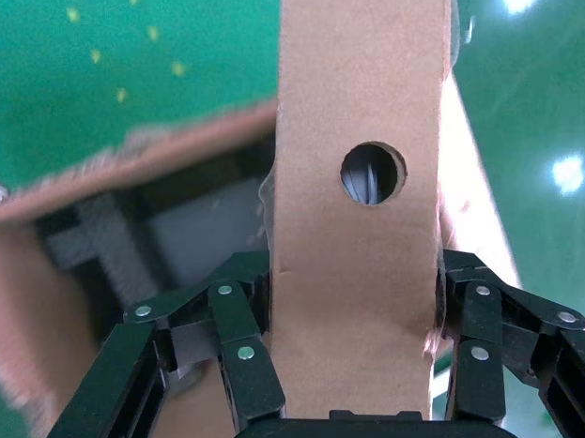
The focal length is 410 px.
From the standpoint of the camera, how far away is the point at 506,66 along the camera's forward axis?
1.832 feet

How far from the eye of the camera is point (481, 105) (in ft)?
1.84

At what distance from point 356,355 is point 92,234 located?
46.9 centimetres

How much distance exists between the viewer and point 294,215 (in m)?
0.12

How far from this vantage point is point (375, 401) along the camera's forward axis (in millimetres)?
120

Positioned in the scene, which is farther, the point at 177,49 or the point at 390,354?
the point at 177,49

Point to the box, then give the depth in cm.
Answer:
(357, 232), 12.0 cm

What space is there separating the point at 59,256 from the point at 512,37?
66.3 centimetres

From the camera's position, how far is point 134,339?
0.325ft

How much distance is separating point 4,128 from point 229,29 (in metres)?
0.30

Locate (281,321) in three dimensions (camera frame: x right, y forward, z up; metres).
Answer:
(-0.003, 0.123, -0.031)

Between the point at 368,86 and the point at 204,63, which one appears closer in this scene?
the point at 368,86

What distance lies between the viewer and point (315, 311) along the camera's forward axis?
0.12m

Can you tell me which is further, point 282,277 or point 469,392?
point 282,277

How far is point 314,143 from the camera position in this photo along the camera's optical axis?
12.0 cm

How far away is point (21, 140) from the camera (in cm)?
53.4

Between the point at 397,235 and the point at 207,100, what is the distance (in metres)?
0.49

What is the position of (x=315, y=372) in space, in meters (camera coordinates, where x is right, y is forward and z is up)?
(0.007, 0.122, -0.046)
